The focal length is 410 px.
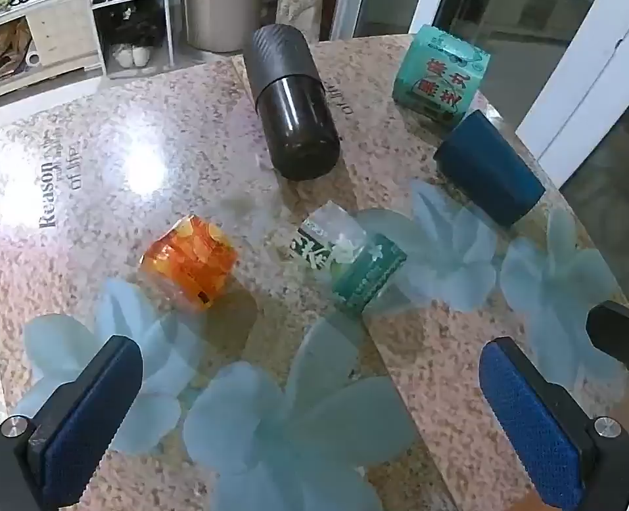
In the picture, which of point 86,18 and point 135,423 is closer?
point 135,423

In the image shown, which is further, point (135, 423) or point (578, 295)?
point (578, 295)

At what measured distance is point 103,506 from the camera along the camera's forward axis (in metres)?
0.240

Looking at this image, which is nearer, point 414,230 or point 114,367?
point 114,367

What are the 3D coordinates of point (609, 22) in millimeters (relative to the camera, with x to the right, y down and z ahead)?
(552, -420, 504)

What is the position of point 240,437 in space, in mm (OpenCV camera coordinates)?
(-57, 141, 287)

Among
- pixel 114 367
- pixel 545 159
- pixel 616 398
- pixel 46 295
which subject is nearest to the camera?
pixel 114 367

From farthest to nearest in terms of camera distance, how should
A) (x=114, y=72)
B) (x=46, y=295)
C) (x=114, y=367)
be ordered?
(x=114, y=72) → (x=46, y=295) → (x=114, y=367)

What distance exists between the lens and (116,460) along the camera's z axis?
260 mm

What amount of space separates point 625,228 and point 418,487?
1.684 meters

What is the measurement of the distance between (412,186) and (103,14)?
5.278ft

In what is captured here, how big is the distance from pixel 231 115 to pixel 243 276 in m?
0.199

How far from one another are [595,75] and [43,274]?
0.922m

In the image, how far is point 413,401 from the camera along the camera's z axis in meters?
0.317

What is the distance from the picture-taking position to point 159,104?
42.8cm

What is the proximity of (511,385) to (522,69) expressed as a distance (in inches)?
96.51

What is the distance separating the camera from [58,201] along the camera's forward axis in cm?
35.2

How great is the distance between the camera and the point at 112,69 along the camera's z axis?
57.15 inches

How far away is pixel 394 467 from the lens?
0.290 metres

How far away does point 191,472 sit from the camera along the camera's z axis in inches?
10.55

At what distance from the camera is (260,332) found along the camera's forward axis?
0.328 metres

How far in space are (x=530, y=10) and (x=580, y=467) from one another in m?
2.691

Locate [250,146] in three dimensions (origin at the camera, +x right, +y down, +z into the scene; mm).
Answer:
(-69, -115, 415)
